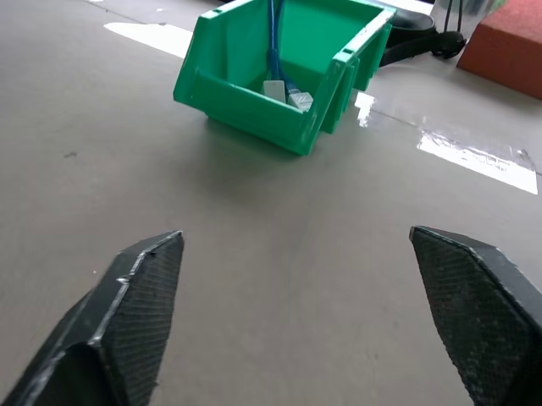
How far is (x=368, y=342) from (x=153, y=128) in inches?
9.25

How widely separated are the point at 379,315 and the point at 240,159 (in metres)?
0.155

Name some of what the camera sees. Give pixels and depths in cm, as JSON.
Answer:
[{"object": "white coupler", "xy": [276, 90], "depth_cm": 29.5}]

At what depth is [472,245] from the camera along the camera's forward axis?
0.076 metres

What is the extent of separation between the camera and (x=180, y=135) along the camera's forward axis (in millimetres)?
286

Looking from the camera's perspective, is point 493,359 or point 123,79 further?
point 123,79

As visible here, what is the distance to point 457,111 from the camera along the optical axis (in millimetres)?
357

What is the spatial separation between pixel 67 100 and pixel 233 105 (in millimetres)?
166

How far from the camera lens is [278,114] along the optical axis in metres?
0.251

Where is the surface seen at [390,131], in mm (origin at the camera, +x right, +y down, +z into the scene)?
(120, -69, 320)

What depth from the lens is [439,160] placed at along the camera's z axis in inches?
11.62

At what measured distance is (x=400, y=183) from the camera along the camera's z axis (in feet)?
0.879

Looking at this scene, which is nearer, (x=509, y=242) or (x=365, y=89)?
(x=509, y=242)

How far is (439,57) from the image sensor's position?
0.463 meters

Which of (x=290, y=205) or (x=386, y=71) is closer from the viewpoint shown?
(x=290, y=205)

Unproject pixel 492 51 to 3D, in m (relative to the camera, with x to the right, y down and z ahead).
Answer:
(0.276, -0.186, 0.401)

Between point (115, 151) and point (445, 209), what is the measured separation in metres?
0.262

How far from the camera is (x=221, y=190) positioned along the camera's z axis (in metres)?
0.246
